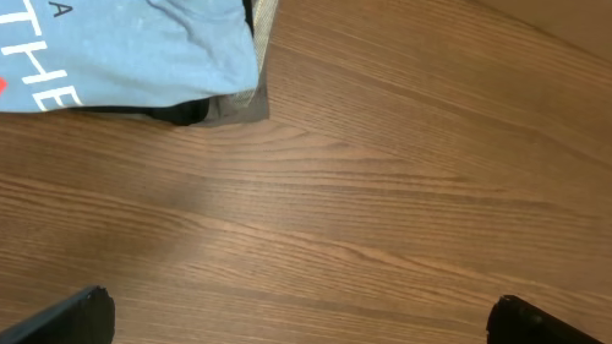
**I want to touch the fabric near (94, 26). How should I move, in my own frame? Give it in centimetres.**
The end effector reaches the fabric near (94, 26) with its fingertips after moving 16.2 cm to the left, 3.7 cm up and 25.1 cm forward.

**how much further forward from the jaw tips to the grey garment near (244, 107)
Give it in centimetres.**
To be level with the grey garment near (244, 107), the gripper must still advance 31.5 cm.

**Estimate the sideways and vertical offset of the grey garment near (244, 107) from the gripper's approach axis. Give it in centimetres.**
The sideways and vertical offset from the gripper's axis to the grey garment near (244, 107) is 6.0 cm to the left and 4.8 cm down.

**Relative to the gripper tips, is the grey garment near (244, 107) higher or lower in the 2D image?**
In the 2D image, the grey garment near (244, 107) appears higher than the gripper tips.

